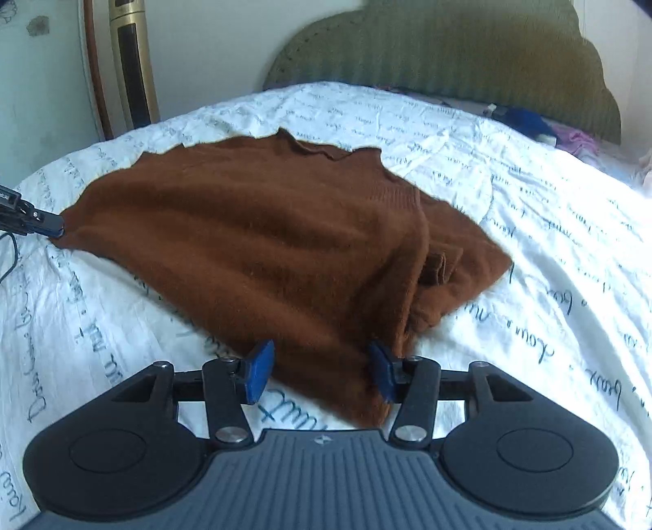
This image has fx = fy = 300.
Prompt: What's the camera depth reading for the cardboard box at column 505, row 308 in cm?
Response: Cardboard box not visible

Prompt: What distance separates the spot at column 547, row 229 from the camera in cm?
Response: 26.9

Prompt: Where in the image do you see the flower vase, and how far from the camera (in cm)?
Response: Flower vase not visible

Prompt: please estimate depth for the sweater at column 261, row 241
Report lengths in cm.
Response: 22.1

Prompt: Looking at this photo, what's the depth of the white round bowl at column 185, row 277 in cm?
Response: Can't see any white round bowl

